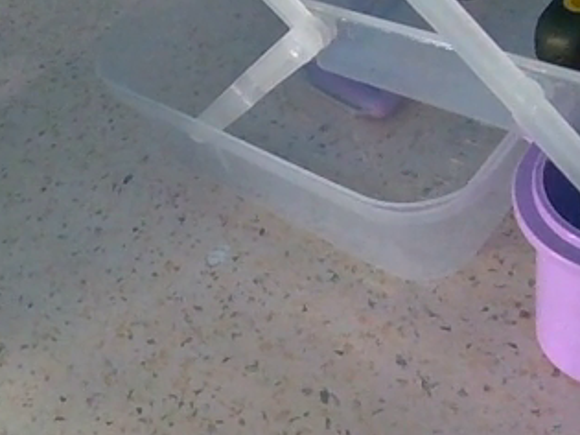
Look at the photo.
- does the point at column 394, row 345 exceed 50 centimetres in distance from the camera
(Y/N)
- N
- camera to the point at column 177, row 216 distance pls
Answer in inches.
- 11.3 inches
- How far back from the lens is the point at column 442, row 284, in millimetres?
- 243 millimetres
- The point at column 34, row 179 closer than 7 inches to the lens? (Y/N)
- N
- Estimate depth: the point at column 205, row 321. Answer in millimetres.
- 254 millimetres
